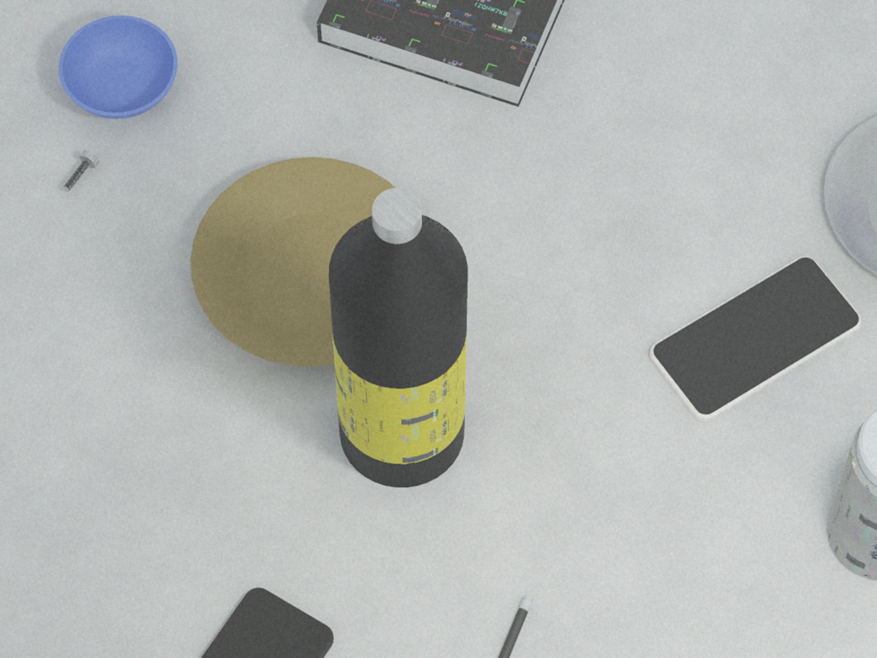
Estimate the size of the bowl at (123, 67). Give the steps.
Real size ≈ 8.7 cm
Opposite edges: (58, 67), (177, 67)
Size in pixels = 177 - 58 = 119 px
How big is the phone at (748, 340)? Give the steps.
Real size ≈ 14.5 cm
Opposite edges: (672, 387), (837, 287)
Size in pixels = sqrt((837 - 672)^2 + (387 - 287)^2) = 193 px
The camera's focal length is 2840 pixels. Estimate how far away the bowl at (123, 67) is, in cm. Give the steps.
Depth = focal length * real size / size in pixels = 2840 * 8.7 / 119 = 207.6 cm
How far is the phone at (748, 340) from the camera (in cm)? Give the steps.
Depth = focal length * real size / size in pixels = 2840 * 14.5 / 193 = 213.4 cm
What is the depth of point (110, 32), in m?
2.12
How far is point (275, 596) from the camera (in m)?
1.93
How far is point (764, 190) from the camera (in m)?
2.08
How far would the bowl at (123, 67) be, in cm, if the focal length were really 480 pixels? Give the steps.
Depth = focal length * real size / size in pixels = 480 * 8.7 / 119 = 35.1 cm
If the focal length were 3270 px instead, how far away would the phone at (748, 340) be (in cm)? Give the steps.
Depth = focal length * real size / size in pixels = 3270 * 14.5 / 193 = 245.7 cm
